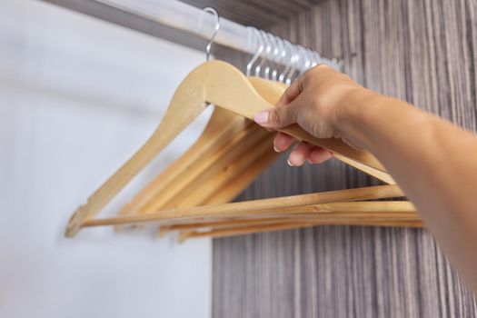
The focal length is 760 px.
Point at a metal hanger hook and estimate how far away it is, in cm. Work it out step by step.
Pixel: (214, 31)
Edges: (208, 60), (213, 8)
Span in the image = √((213 − 208)² + (60 − 8)²) = 52 px
True span ≈ 6.5 cm
Depth = focal length × true span ÷ span in the image = 760 × 6.5 ÷ 52 = 95.0 cm
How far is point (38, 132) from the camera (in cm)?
116.5
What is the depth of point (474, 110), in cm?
98.4
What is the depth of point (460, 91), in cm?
100.1
